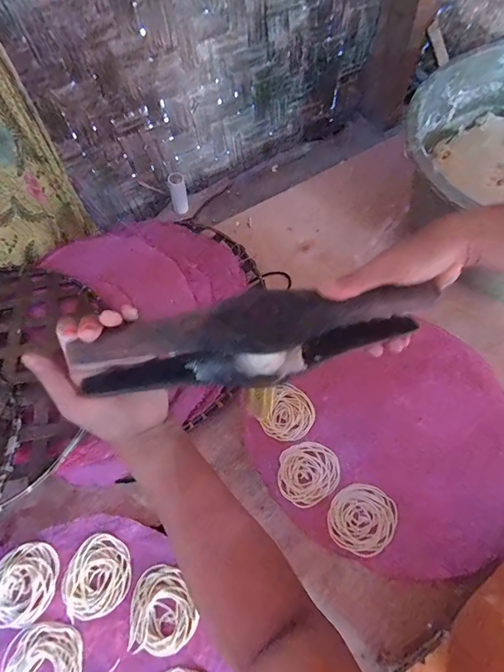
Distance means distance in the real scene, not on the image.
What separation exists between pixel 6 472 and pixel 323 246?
21.76 inches

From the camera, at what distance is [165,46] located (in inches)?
23.98

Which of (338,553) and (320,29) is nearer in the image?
(338,553)

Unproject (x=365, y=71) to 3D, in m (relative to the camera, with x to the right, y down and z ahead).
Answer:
(0.256, -0.598, 0.833)

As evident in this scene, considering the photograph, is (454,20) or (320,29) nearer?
(320,29)

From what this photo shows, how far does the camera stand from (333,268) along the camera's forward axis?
61.3 centimetres

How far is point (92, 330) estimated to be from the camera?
0.905ft

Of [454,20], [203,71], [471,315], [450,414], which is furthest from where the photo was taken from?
[454,20]

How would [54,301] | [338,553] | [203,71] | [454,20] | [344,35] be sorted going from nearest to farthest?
[338,553] → [54,301] → [203,71] → [344,35] → [454,20]

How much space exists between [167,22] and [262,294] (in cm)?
55.9

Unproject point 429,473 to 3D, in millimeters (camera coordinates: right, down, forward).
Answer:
(215, 167, 447)

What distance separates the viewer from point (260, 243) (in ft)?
2.139

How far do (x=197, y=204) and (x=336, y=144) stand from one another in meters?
0.373

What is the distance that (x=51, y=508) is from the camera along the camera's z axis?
0.463m

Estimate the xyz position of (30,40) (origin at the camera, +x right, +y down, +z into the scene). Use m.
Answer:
(-0.311, -0.416, 0.517)

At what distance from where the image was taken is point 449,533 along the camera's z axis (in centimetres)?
41.0

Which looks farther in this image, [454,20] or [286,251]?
[454,20]

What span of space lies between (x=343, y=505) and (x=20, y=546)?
37.3cm

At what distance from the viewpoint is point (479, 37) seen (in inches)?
35.83

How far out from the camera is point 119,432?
32.2 centimetres

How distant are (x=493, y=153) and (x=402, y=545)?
58.5 cm

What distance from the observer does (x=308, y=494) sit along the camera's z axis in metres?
0.442

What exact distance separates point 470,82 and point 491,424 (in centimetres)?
52.8
